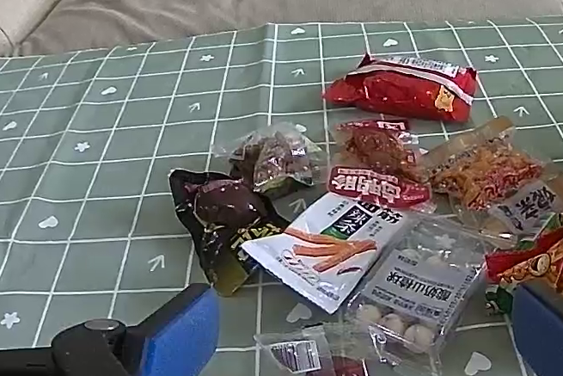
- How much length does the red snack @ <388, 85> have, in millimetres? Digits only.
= 114
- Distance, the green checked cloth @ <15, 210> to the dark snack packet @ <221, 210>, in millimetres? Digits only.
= 185
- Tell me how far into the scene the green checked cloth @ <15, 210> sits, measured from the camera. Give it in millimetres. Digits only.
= 447
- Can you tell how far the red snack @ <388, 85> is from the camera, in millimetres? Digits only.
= 537
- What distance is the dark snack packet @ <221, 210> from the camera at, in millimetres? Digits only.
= 407
